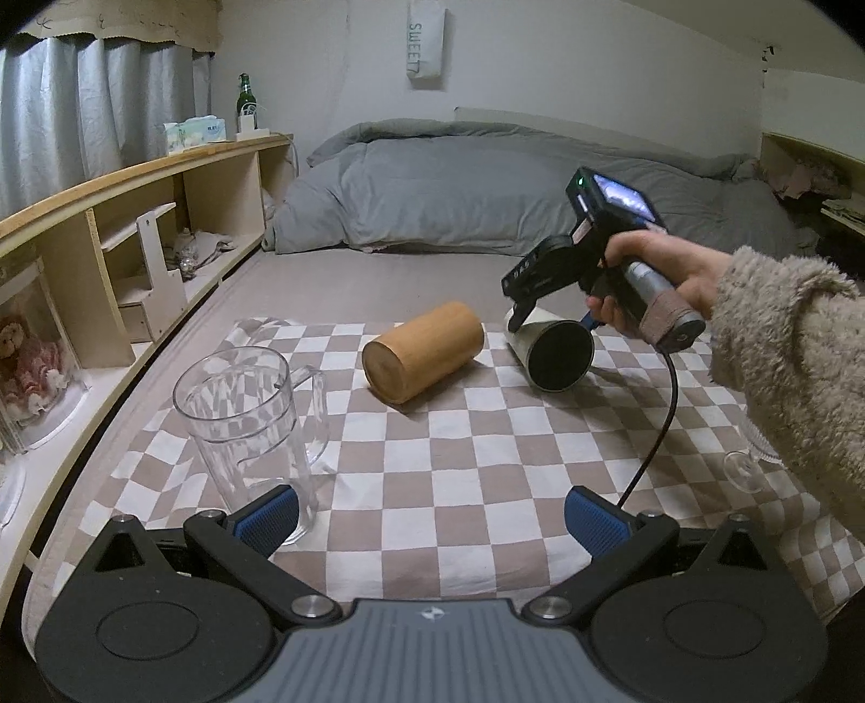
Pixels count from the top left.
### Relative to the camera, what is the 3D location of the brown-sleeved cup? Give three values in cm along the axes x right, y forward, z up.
[-1.2, 38.2, 3.9]

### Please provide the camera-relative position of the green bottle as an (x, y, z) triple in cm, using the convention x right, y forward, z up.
[-61.5, 99.0, 96.3]

